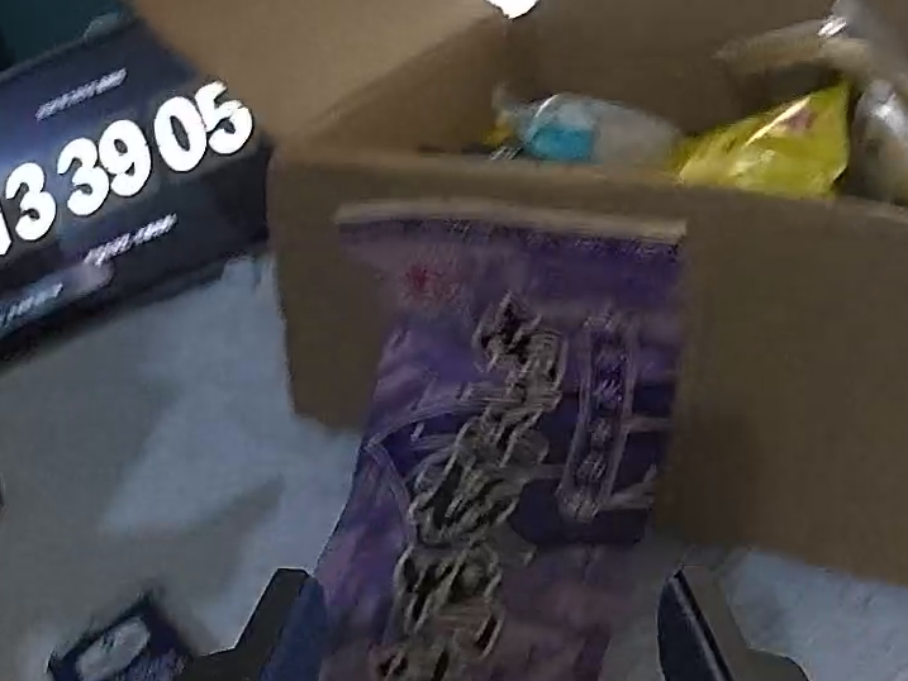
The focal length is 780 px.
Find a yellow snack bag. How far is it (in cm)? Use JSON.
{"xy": [787, 148], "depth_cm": 26.8}
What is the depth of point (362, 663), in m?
0.220
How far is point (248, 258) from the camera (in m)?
0.466
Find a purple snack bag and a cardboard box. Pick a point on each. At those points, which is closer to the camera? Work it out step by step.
Purple snack bag: pixel (476, 571), depth ≈ 22.3 cm
Cardboard box: pixel (870, 360), depth ≈ 19.7 cm
Depths: 19.7 < 22.3
Closer: cardboard box
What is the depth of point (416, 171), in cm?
23.4
